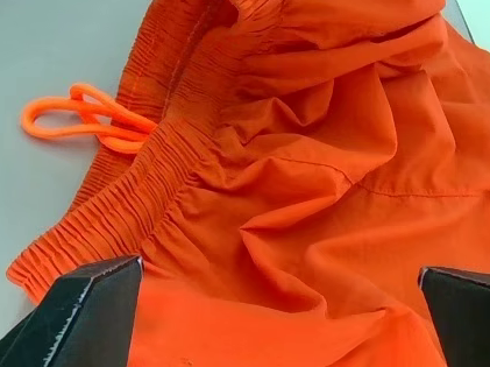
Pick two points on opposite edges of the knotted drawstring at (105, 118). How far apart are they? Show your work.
True size ≈ 5.5 cm
Endpoints: (28, 104), (153, 128)
Apparent size = √((153 - 28)² + (128 - 104)²) = 127 px
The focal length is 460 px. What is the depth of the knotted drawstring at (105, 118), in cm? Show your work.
Distance from the camera = focal length × true size / apparent size = 460 × 5.5 / 127 = 19.9 cm
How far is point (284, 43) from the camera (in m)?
0.19
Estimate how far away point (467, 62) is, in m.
0.27
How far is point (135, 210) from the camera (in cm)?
16.8
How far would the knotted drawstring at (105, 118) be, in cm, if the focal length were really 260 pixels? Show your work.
Distance from the camera = focal length × true size / apparent size = 260 × 5.5 / 127 = 11.3 cm
